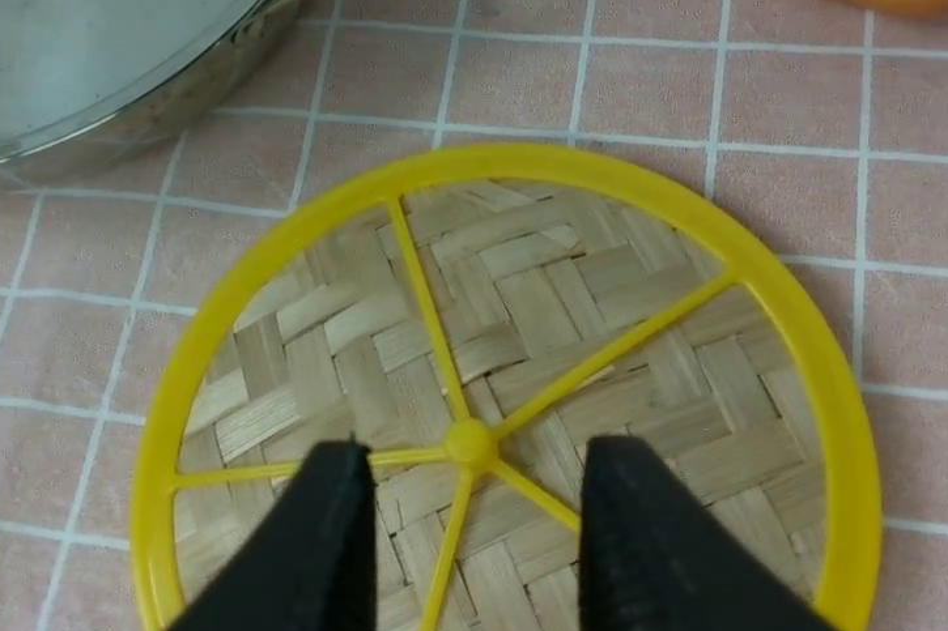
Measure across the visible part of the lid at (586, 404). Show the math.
Physical size ≈ 22.4 cm
Opposite edges: (151, 404), (864, 404)
Size in the image = 864 - 151 = 713 px
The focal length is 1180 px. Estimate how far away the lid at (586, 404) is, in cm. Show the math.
Depth = focal length · physical size / size in the image = 1180 · 22.4 / 713 = 37.1 cm
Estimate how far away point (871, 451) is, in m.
0.341
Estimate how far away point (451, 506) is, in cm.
34.1
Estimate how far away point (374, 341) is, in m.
0.376
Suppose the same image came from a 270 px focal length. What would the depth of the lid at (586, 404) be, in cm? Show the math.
Depth = focal length · physical size / size in the image = 270 · 22.4 / 713 = 8.5 cm
